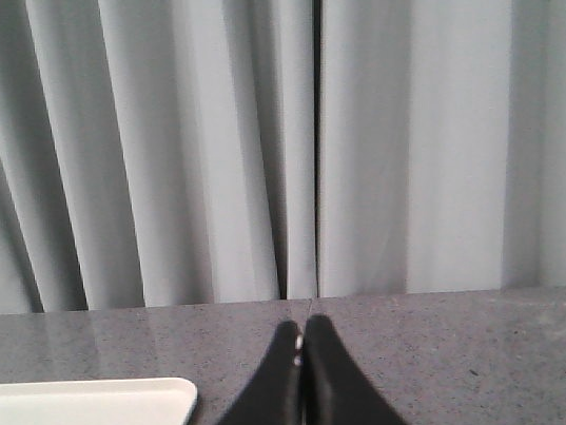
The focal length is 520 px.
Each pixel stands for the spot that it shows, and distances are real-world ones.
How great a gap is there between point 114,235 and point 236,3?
1.164 feet

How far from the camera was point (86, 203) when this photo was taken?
714mm

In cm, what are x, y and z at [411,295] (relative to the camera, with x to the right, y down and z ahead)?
(16.5, 10.7, 66.1)

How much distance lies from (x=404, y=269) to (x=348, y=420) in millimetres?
659

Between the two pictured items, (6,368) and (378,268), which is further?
(378,268)

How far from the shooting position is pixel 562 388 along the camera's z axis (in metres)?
0.442

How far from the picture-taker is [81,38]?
0.670 meters

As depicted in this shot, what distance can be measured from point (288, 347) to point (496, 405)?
402mm

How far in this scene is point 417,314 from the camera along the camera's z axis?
0.606 metres

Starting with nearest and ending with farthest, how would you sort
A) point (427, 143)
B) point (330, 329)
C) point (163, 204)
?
point (330, 329) < point (427, 143) < point (163, 204)

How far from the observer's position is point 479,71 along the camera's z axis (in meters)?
0.610

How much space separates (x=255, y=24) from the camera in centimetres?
63.6

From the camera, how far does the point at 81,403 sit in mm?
500

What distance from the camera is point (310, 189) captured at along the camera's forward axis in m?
0.657

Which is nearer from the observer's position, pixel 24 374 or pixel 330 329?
pixel 330 329

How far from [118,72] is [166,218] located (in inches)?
7.63

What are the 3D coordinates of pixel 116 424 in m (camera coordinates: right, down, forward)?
(-0.145, 0.185, 0.462)

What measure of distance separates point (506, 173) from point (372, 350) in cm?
27.4

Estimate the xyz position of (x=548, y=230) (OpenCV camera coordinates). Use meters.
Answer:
(0.348, 0.023, 0.673)

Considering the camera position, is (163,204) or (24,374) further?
(163,204)

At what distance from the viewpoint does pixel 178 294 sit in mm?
731

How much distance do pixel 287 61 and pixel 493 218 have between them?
31.9cm

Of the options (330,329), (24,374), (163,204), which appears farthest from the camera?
(163,204)
